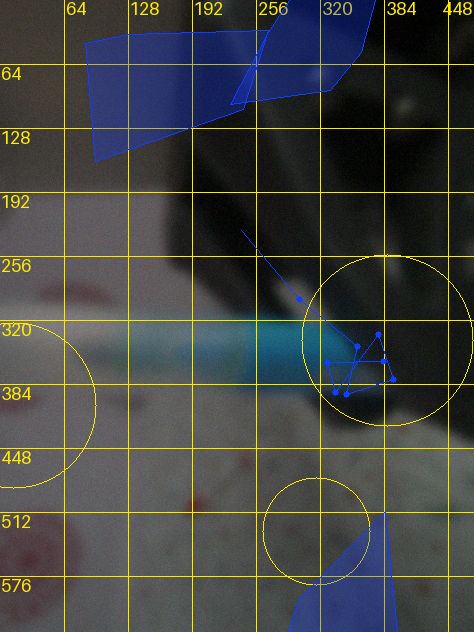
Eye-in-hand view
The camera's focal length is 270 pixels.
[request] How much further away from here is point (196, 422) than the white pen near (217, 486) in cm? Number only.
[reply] 16.7
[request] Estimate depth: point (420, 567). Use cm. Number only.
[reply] 20.9
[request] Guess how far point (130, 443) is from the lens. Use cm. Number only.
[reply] 72.5
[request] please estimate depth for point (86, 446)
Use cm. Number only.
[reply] 63.3
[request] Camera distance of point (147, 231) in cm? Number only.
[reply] 67.5
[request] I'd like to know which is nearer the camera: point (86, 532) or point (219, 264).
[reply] point (219, 264)
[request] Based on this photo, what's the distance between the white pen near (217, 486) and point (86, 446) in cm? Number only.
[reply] 40.8
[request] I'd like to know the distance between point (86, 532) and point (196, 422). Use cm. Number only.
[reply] 30.2
